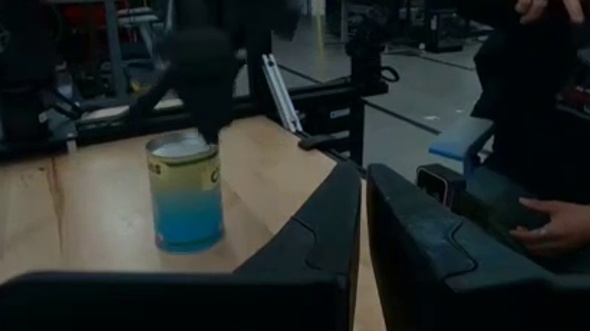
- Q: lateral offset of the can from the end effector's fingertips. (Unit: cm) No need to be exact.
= left by 14
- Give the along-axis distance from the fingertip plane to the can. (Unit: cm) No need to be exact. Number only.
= 26
